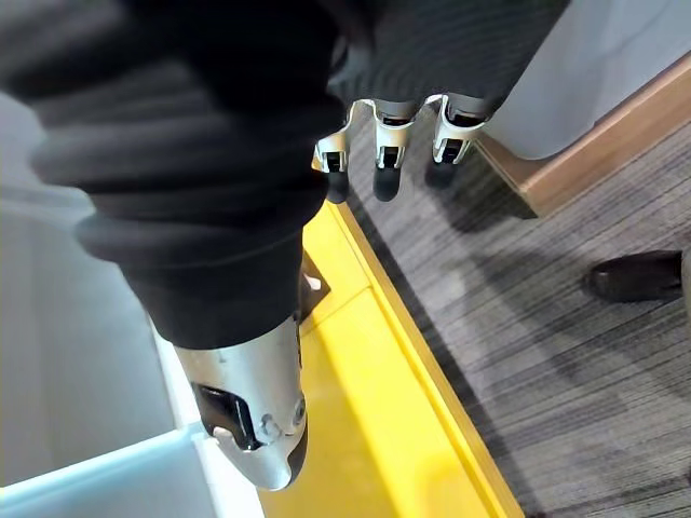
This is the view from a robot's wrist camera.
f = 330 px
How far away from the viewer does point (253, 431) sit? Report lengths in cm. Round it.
7
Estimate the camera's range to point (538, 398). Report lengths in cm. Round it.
56
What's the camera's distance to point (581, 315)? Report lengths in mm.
528
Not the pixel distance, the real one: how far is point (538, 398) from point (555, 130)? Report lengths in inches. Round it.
17
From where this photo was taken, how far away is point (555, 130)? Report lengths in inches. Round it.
13
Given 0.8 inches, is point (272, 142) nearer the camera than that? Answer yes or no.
no
